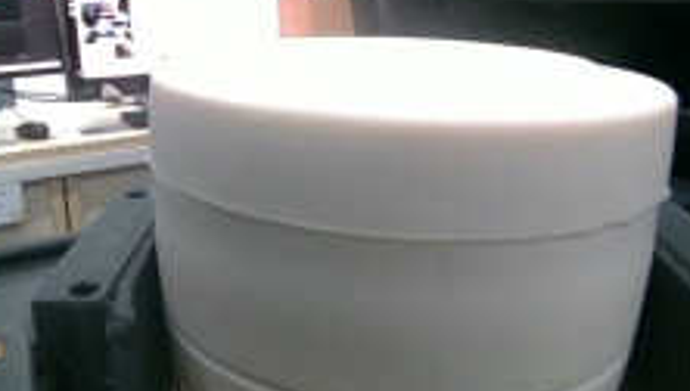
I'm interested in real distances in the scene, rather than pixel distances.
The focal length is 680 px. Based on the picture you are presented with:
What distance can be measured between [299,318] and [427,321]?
0.011m

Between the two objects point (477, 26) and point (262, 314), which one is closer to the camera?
point (262, 314)

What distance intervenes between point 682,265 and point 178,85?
60 millimetres

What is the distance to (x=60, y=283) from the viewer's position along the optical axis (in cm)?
7.2

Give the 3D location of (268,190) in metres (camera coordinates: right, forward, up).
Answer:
(-0.007, 0.060, 0.000)

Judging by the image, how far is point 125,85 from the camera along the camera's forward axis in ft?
6.242

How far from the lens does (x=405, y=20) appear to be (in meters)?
1.576

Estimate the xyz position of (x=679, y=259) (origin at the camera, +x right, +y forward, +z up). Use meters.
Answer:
(0.038, 0.080, -0.007)

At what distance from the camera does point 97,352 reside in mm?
69

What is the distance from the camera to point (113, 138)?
1.507 metres

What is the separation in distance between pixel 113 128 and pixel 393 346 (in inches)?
64.34

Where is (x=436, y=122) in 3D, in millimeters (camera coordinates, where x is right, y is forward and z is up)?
(8, 56, 6)

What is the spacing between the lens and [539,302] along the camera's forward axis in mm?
62

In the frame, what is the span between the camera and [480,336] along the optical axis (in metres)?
0.061

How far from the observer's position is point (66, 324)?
0.069 m

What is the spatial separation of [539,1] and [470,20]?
0.172 meters

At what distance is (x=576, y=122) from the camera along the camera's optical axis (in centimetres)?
5.9

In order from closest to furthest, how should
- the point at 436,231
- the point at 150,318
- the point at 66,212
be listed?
1. the point at 436,231
2. the point at 150,318
3. the point at 66,212

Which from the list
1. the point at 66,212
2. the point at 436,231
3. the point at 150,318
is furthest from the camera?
the point at 66,212

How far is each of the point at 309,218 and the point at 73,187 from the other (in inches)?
60.01

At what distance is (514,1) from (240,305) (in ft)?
5.161

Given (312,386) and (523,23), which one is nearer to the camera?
(312,386)
